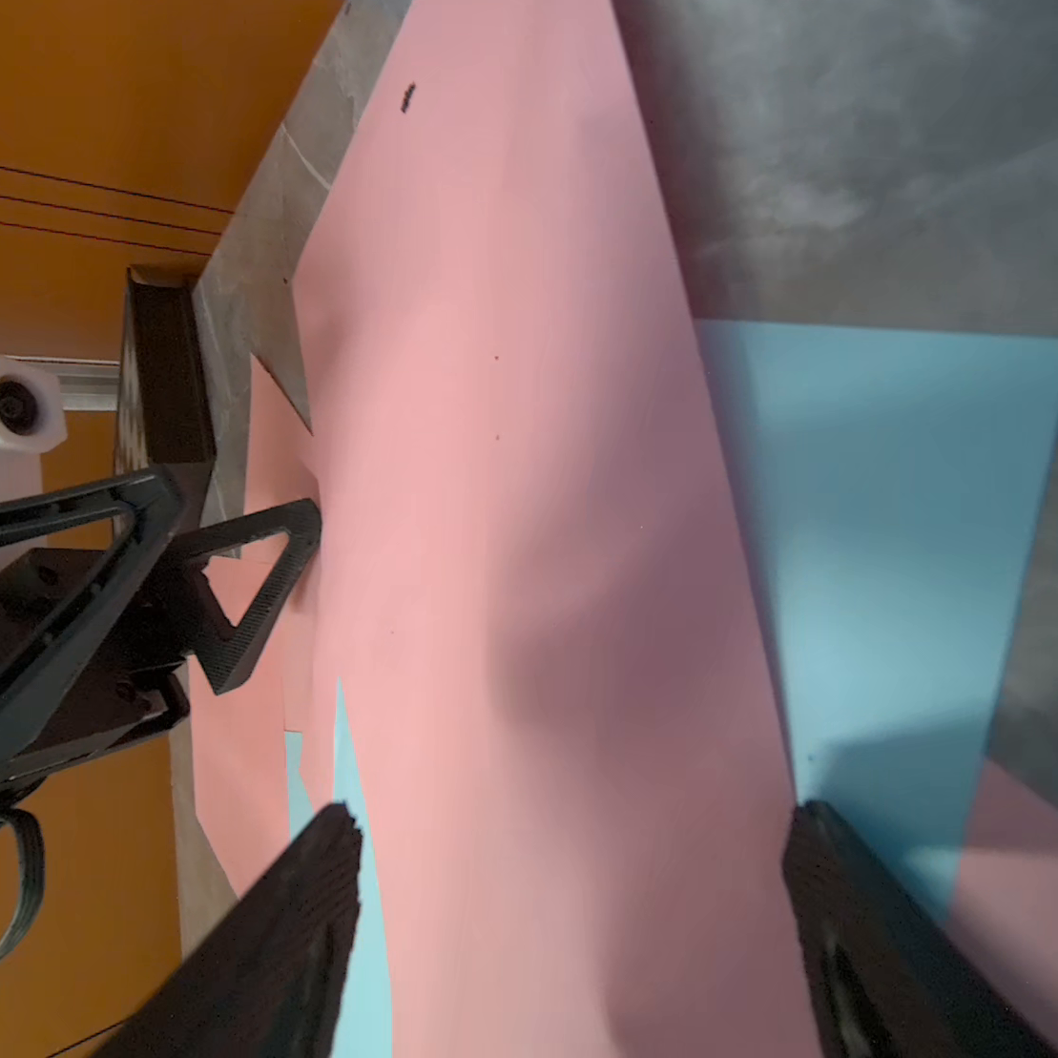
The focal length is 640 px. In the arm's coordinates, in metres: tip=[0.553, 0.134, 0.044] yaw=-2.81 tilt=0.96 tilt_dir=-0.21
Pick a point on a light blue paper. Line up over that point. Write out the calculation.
Light blue paper: pixel (883, 431)
Where the gripper would land: (707, 776)
Offset right in the picture ≈ 0.029 m
Offset up in the picture ≈ 0.057 m
Picture right, in the arm's axes = (cos(yaw), sin(yaw)) = (cos(-2.81), sin(-2.81)) = (-0.946, -0.326)
Picture up, in the arm's axes = (-sin(yaw), cos(yaw)) = (0.326, -0.946)
Move = offset right × picture right + offset up × picture up = 0.029 × (-0.946, -0.326) + 0.057 × (0.326, -0.946) = (-0.009, -0.063) m
Target = tip + move = (0.553, 0.134) + (-0.009, -0.063) = (0.544, 0.071) m
Distance to move = √((-0.009)² + (-0.063)²) = 0.064 m
Lined up to begin with (within 0.02 m)? 0.064 ≥ 0.02, so no
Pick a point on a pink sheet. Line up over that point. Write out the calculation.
Pink sheet: pixel (540, 631)
Where the gripper would land: (707, 776)
Offset right in the picture ≈ -0.050 m
Offset up in the picture ≈ 0.014 m
Picture right, in the arm's axes = (cos(yaw), sin(yaw)) = (cos(-2.81), sin(-2.81)) = (-0.946, -0.326)
Picture up, in the arm's axes = (-sin(yaw), cos(yaw)) = (0.326, -0.946)
Move = offset right × picture right + offset up × picture up = -0.050 × (-0.946, -0.326) + 0.014 × (0.326, -0.946) = (0.052, 0.003) m
Target = tip + move = (0.553, 0.134) + (0.052, 0.003) = (0.605, 0.137) m
Distance to move = √(0.052² + 0.003²) = 0.052 m
Lined up to begin with (within 0.02 m)? 0.052 ≥ 0.02, so no
